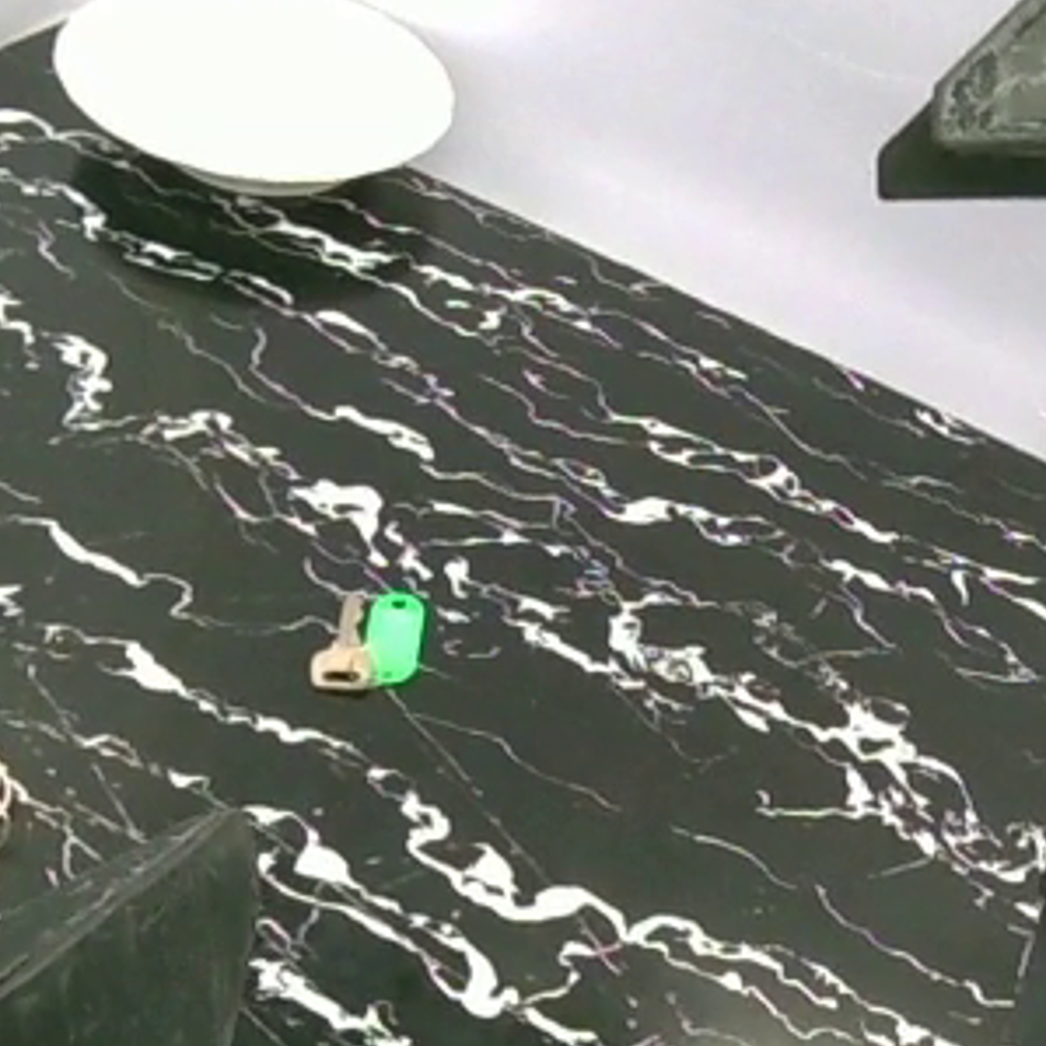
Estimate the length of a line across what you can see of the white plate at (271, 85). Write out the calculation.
Actual size ≈ 20.6 cm
Edges: (58, 66), (452, 102)
Size in the image = √((452 - 58)² + (102 - 66)²) = 396 px
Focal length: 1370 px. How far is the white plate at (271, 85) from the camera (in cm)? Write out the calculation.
Distance from the camera = focal length × actual size / size in the image = 1370 × 20.6 / 396 = 71.3 cm
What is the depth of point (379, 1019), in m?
0.46
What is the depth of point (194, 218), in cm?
71.7
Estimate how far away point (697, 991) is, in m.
0.50
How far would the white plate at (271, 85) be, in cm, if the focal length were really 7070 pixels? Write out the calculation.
Distance from the camera = focal length × actual size / size in the image = 7070 × 20.6 / 396 = 367.8 cm
